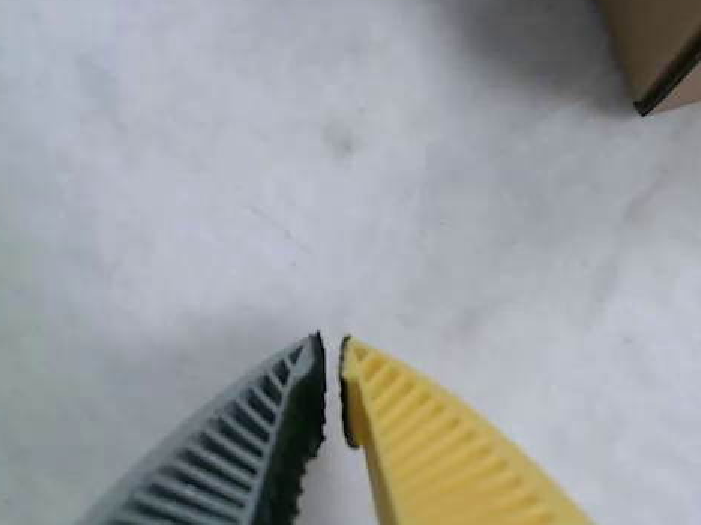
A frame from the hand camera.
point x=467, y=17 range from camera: 16 centimeters
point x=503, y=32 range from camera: 16 centimeters
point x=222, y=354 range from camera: 16 centimeters
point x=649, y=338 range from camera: 15 centimeters
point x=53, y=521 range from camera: 16 centimeters
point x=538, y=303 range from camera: 15 centimeters
